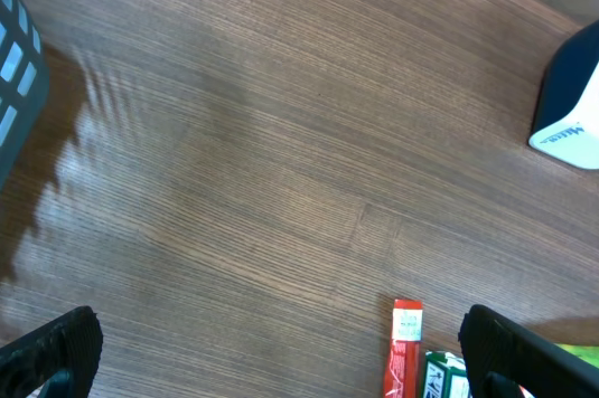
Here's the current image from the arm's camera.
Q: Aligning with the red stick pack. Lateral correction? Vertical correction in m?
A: 0.101m right, 0.188m down
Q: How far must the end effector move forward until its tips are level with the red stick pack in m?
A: Around 0.142m
